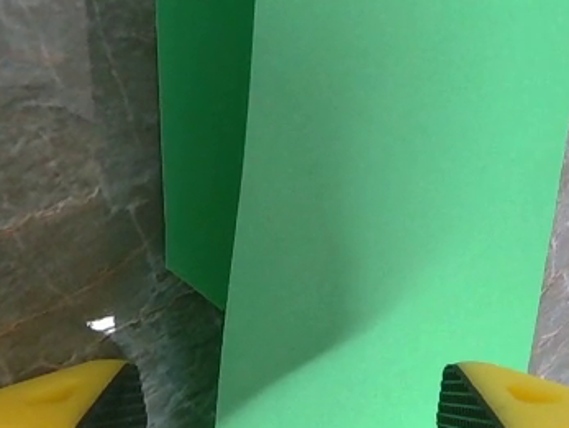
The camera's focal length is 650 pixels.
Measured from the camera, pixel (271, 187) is 85 mm away.
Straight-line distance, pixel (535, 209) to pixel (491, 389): 63 mm.
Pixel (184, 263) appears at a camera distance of 91 mm.
